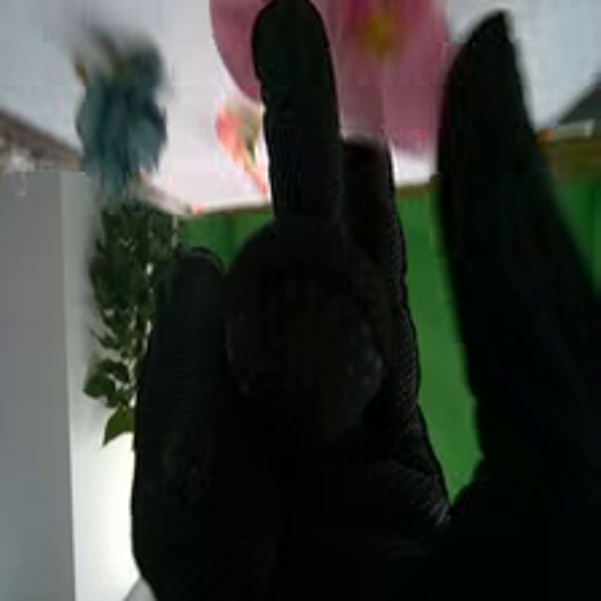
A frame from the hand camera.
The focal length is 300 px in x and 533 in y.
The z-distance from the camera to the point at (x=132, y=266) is 255.5 cm.
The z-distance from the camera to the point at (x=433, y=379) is 111.1 cm.
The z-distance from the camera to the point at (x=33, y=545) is 220.9 cm.
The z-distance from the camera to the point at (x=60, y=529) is 221.0 cm.
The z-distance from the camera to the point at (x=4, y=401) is 222.7 cm.
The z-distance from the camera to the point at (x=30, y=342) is 223.3 cm.
